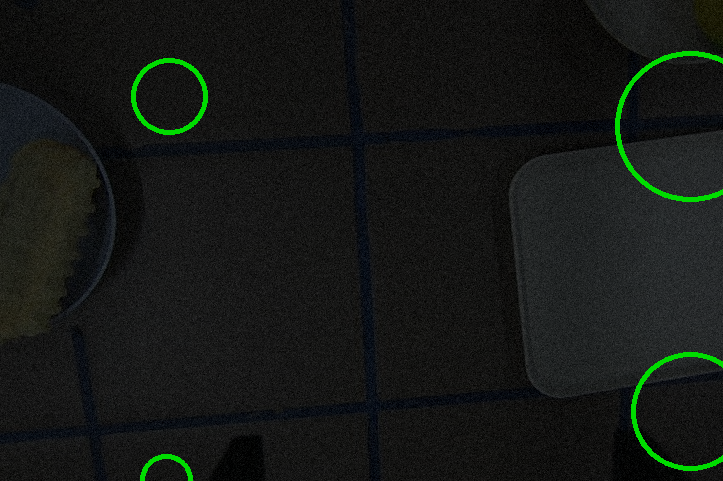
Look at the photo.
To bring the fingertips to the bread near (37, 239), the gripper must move 274 mm to the left, 33 mm up and 266 mm forward.
